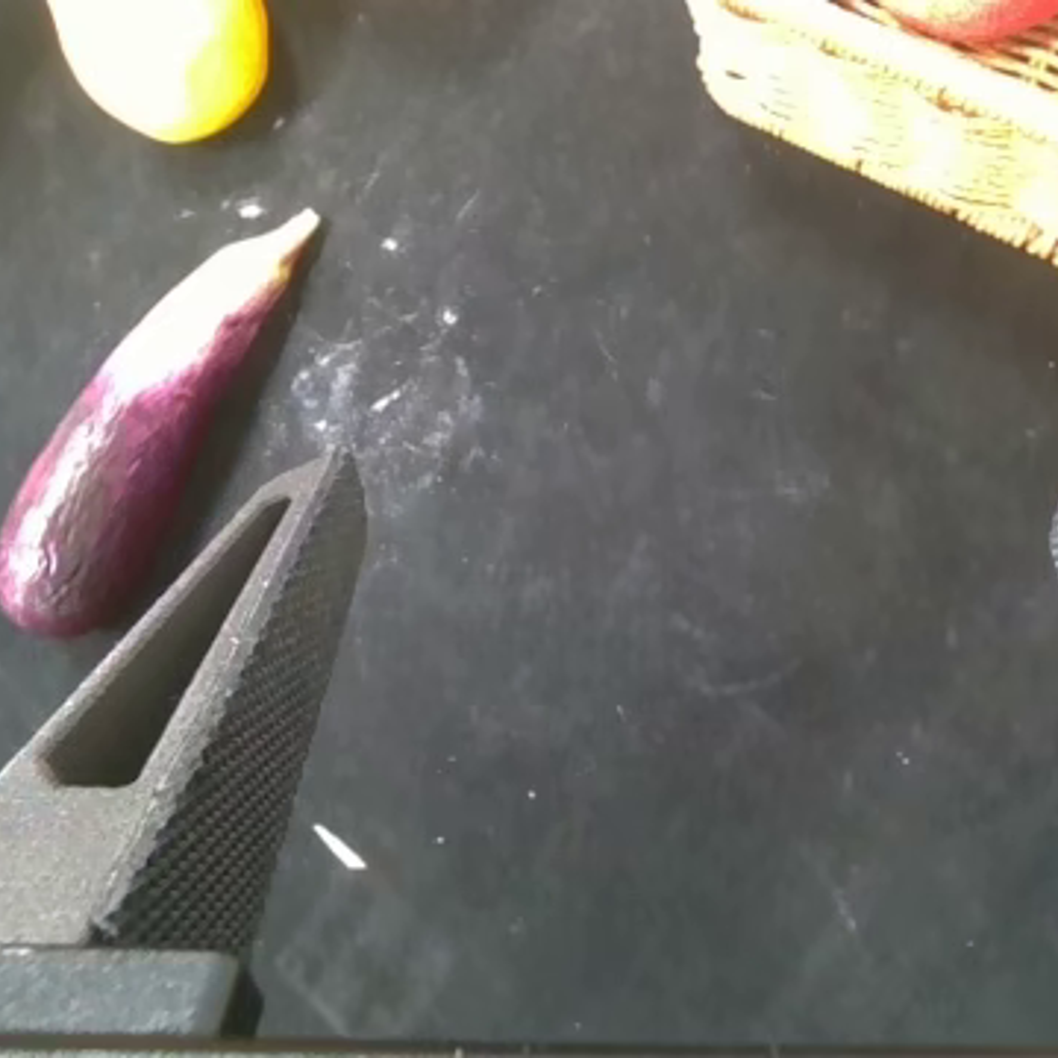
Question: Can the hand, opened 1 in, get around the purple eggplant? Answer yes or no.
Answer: no

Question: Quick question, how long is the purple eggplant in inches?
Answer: around 5.9 in

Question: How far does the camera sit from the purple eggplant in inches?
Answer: around 12.6 in

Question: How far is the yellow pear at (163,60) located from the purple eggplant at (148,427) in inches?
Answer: around 5.0 in

